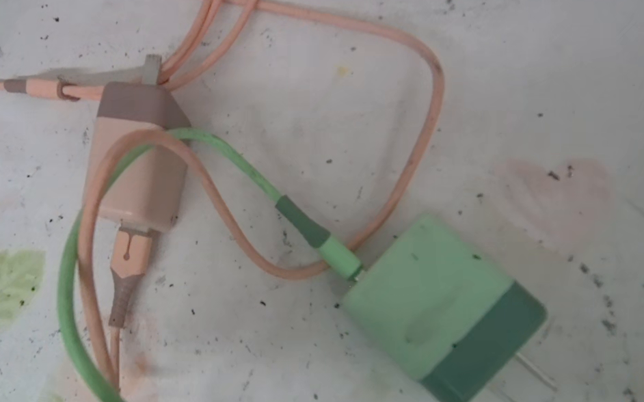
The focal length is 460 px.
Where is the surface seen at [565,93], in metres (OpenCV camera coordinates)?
(0.083, -0.036, 0.200)

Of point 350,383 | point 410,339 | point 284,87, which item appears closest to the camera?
point 410,339

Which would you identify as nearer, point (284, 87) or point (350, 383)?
point (350, 383)

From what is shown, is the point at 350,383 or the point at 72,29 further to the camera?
the point at 72,29

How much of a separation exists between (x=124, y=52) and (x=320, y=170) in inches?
4.07

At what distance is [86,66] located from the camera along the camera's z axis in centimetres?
19.5

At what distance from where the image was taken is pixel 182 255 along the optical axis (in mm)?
181

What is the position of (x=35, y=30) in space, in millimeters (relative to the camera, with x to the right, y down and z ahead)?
(-139, -79, 198)

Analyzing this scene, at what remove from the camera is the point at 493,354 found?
0.509 ft

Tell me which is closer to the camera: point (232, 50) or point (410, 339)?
point (410, 339)

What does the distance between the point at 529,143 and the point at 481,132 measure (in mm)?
16

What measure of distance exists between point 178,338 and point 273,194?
6.6 cm

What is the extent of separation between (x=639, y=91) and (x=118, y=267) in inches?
7.76

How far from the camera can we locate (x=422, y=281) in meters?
0.158

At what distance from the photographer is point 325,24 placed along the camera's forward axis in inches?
7.98

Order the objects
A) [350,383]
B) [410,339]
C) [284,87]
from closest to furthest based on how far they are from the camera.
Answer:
[410,339]
[350,383]
[284,87]

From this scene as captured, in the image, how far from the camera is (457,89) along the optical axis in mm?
199

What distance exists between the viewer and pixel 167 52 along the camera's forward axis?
19.8 centimetres

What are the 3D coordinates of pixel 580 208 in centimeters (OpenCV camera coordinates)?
(8.4, 0.3, 19.2)

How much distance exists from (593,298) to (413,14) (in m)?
0.115

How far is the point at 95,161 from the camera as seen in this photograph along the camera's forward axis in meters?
0.146

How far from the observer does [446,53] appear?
0.662 ft
